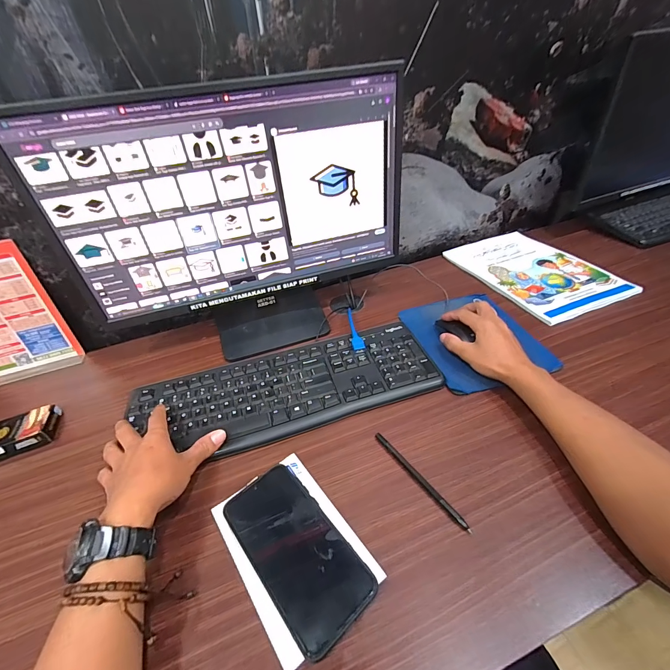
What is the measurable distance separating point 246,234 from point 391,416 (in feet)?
1.114

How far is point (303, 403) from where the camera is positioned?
45.3 cm

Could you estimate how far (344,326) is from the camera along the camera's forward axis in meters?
0.611

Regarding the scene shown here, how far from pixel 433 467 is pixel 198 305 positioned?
423 millimetres

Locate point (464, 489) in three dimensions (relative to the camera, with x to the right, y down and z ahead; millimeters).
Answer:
(141, 167, 364)

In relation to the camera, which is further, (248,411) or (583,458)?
(248,411)

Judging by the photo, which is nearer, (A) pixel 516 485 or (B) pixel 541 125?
(A) pixel 516 485

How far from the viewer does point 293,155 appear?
46.9 cm

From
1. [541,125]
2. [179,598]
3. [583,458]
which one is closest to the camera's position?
[179,598]

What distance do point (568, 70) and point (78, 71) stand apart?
0.860m

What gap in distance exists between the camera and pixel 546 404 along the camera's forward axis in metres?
0.389

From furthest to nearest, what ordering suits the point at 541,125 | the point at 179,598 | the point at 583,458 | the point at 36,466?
the point at 541,125 > the point at 36,466 > the point at 583,458 > the point at 179,598

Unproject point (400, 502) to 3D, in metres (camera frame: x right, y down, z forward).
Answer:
(0.071, 0.180, 0.363)

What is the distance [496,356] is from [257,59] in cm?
54.3

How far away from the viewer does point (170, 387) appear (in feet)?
1.634

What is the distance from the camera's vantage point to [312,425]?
0.441 meters

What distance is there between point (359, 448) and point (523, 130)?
0.743m

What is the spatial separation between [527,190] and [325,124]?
0.595 metres

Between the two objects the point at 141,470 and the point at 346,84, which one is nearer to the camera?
the point at 141,470

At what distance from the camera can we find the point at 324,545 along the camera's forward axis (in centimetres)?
32.3

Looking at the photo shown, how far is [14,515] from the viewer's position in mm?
391

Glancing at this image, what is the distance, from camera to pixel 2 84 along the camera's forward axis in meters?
0.417

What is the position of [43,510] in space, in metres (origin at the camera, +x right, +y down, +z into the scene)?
(-0.343, 0.206, 0.396)
